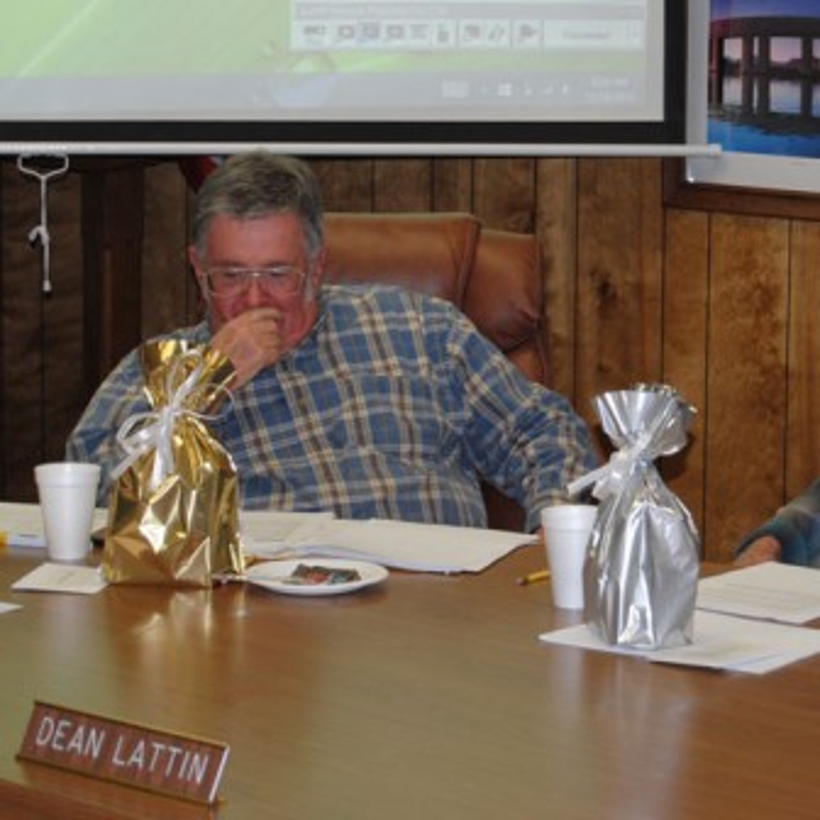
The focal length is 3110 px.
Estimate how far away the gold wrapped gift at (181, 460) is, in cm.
324.7
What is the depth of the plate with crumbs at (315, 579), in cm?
326.4
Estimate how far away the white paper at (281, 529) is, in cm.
356.5
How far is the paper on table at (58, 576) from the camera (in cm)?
327.3
